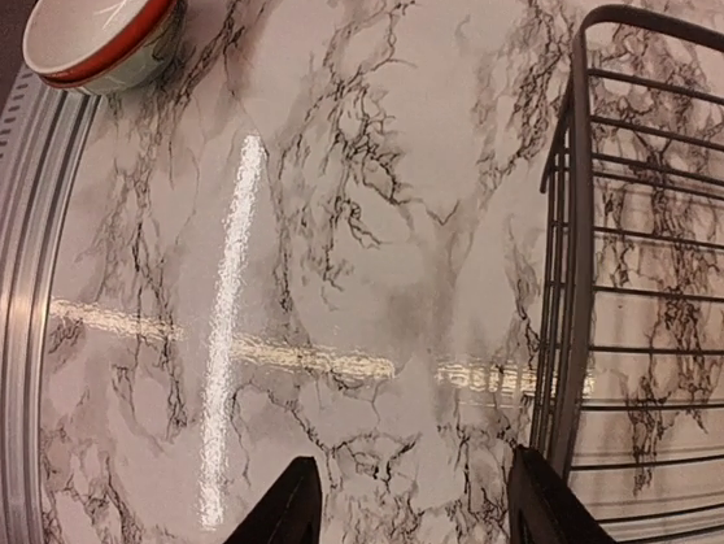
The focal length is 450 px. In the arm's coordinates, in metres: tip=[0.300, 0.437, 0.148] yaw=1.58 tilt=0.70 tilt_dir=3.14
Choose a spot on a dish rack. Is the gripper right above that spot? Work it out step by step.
Dish rack: at (615, 165)
Going straight down, the gripper lands at: (405, 410)
Offset right in the picture ≈ 0.126 m
Offset up in the picture ≈ 0.135 m
Picture right, in the arm's axes = (cos(yaw), sin(yaw)) = (cos(1.58), sin(1.58)) = (-0.009, 1.000)
Picture up, in the arm's axes = (-sin(yaw), cos(yaw)) = (-1.000, -0.009)
Move = offset right × picture right + offset up × picture up = 0.126 × (-0.009, 1.000) + 0.135 × (-1.000, -0.009) = (-0.136, 0.125) m
Goal = tip + move = (0.300, 0.437) + (-0.136, 0.125) = (0.164, 0.562) m
Distance to move = √((-0.136)² + 0.125²) = 0.185 m
Lined up (within 0.02 m)? 0.185 ≥ 0.02, so no
